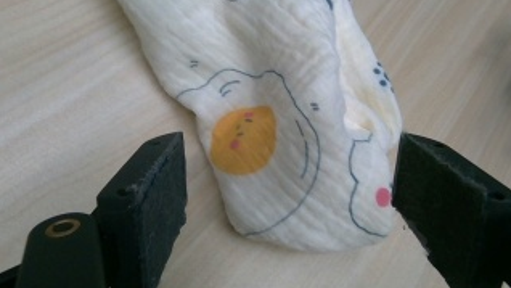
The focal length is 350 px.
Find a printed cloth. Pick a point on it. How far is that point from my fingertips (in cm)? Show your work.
Where the fingertips would meet: pixel (291, 155), depth ~ 11.2 cm
Printed cloth: pixel (282, 94), depth ~ 14.3 cm
Forward = object depth - fingertip depth = 14.3 - 11.2 = 3.1 cm
Right of the fingertips ~ -0.1 cm
Down from the fingertips ~ -2.3 cm
Distance = sqrt(forward**2 + right**2 + down**2) = sqrt(3.1**2 + (-0.1)**2 + (-2.3)**2) = 3.9 cm
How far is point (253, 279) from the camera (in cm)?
15.6
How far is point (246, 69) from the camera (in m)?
0.157
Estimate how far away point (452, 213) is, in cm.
7.7
